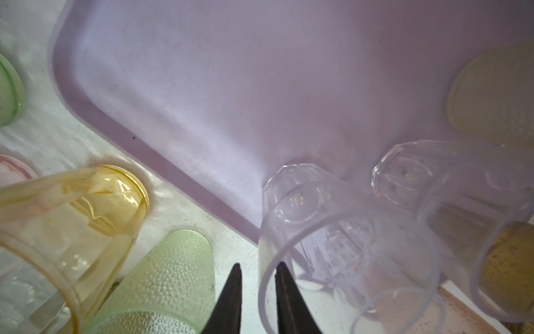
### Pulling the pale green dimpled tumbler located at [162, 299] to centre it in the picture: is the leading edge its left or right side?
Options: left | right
right

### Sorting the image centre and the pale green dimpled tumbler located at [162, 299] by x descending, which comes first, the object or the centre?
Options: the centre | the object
the centre

